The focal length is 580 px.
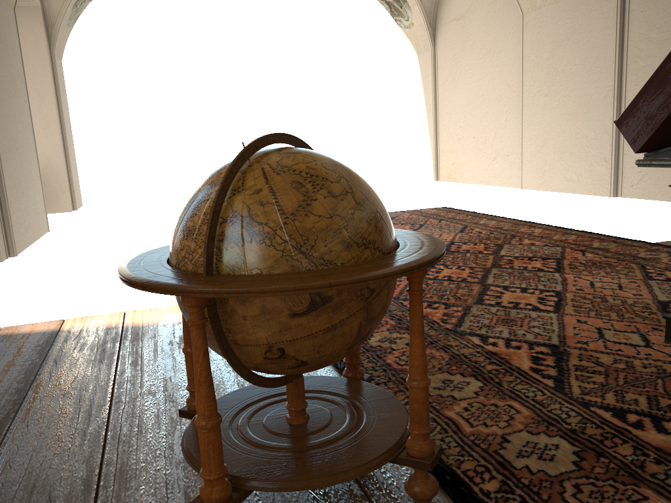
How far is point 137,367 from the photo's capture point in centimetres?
390

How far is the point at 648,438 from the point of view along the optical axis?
8.49ft

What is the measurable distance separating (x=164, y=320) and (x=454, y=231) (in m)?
4.93

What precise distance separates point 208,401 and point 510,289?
12.6 feet

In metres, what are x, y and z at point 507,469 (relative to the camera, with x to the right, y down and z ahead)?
(0.71, 0.86, 2.40)

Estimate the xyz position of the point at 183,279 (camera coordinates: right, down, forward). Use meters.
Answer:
(-0.49, 0.05, 1.89)

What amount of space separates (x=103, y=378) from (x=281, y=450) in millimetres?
1944

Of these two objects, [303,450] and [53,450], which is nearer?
[303,450]

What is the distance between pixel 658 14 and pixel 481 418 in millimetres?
10590

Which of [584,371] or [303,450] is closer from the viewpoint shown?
[303,450]

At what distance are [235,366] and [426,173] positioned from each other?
60.4 feet

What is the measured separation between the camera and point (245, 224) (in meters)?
1.93

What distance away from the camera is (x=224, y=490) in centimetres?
199

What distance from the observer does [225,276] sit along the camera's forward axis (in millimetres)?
1903

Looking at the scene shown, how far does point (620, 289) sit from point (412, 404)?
3.57 meters

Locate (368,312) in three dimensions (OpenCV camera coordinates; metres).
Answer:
(0.12, 0.18, 2.10)

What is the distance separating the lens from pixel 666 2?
10303 millimetres

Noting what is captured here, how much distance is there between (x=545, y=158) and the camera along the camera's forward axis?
13801 millimetres

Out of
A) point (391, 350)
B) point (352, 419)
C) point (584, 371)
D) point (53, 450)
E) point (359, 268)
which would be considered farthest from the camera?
point (391, 350)

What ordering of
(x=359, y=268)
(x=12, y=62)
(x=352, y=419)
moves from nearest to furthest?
(x=359, y=268)
(x=352, y=419)
(x=12, y=62)

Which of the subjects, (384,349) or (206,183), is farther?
(384,349)

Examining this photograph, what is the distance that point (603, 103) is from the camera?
1188 centimetres

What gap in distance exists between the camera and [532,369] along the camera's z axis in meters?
3.42
